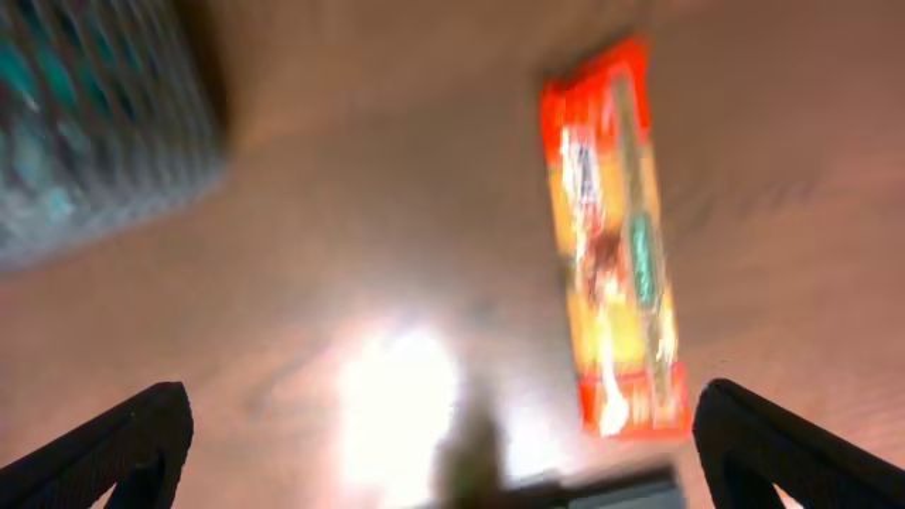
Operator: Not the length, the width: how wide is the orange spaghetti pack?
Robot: Approximately 0.080 metres
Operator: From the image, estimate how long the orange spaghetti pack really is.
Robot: Approximately 0.313 metres
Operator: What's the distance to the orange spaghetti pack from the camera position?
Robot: Approximately 0.348 metres
